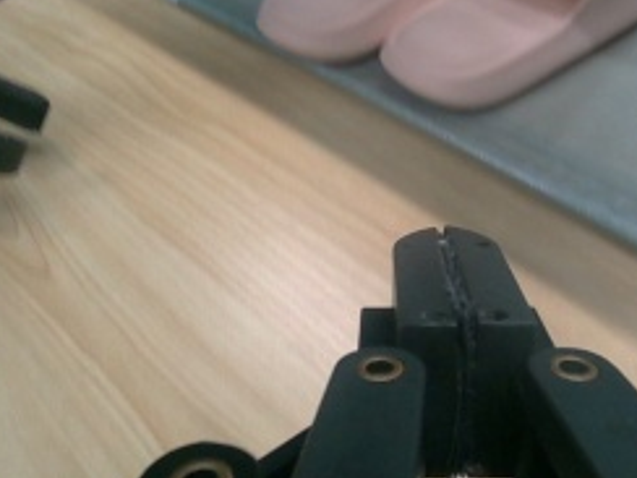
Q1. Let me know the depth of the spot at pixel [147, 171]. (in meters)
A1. 0.355 meters

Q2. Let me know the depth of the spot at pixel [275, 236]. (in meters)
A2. 0.308 meters

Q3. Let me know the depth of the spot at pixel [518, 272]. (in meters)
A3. 0.267 meters

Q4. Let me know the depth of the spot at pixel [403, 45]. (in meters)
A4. 0.344 meters

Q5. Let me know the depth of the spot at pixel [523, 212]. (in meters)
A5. 0.288 meters

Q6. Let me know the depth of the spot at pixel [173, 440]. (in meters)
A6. 0.251 meters

